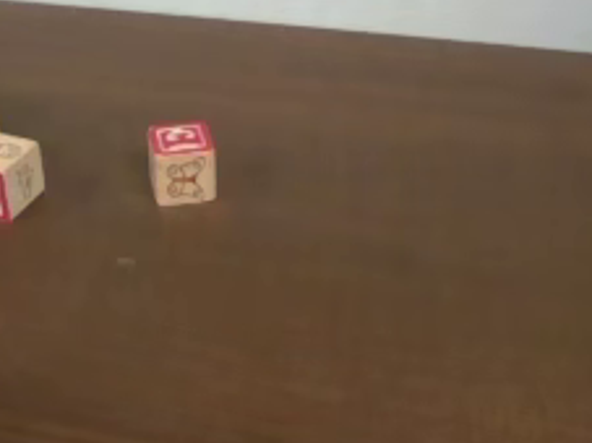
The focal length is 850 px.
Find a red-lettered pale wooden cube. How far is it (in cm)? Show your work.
Position in the image: (183, 142)
Edge pixels: (182, 123), (182, 204)
Span in pixels = 204 - 123 = 81 px
True span ≈ 4.0 cm
Distance = focal length * true span / span in pixels = 850 * 4.0 / 81 = 42.0 cm
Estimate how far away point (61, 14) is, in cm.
63.9
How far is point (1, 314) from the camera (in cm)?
35.3
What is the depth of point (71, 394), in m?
0.316
